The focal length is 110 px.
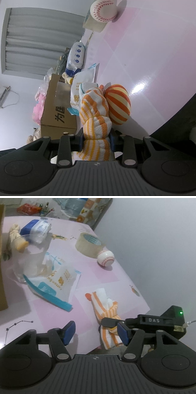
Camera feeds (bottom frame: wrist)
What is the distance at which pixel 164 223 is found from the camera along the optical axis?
1.926 ft

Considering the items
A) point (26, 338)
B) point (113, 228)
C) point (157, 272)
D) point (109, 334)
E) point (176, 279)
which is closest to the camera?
point (26, 338)

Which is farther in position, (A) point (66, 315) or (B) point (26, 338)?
(A) point (66, 315)

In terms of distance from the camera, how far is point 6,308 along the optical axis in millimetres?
148

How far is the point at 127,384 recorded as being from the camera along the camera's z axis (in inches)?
1.54

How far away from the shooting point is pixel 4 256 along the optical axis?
0.196m

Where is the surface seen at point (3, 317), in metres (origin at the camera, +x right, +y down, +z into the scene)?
(-0.157, 0.035, 0.137)

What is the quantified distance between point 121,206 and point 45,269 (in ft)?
3.214

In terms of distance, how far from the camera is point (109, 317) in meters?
0.214

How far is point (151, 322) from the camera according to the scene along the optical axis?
0.171 metres

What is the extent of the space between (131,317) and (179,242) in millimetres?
686

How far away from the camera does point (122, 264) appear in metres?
0.956

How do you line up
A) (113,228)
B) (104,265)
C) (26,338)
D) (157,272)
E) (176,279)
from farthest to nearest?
(113,228)
(157,272)
(176,279)
(104,265)
(26,338)

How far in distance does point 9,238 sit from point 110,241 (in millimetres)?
933

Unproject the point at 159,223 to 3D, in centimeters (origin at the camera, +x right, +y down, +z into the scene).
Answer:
(45.7, -53.6, 61.6)

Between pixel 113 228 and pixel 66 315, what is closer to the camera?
pixel 66 315

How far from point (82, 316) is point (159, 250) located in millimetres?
767

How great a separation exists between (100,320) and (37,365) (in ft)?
0.601

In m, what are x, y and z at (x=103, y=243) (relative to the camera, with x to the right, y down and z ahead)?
(0.022, -0.190, 0.383)

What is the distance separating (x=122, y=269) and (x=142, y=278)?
1.588 feet

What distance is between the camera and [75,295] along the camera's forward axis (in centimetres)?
24.6

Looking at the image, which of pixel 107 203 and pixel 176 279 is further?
pixel 107 203

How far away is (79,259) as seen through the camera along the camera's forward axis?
33.6 centimetres
